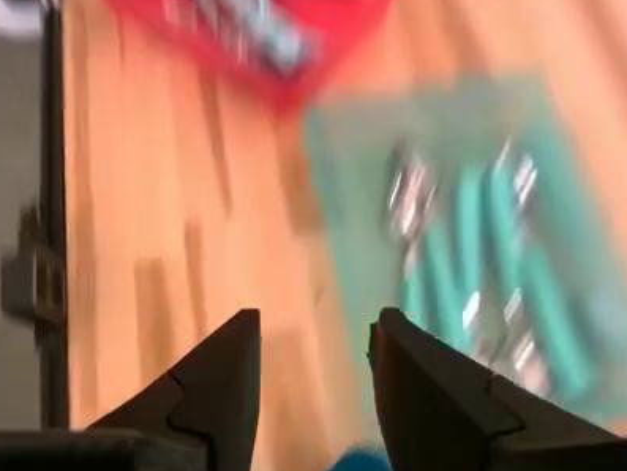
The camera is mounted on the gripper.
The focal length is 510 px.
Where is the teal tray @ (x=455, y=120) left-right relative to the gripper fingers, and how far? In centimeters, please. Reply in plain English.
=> The sideways correction needed to align the end effector with the teal tray @ (x=455, y=120) is 15.4 centimeters to the right.
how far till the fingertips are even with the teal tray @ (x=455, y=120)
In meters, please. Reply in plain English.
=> The forward distance from the fingertips along the gripper's pointing direction to the teal tray @ (x=455, y=120) is 0.362 meters.
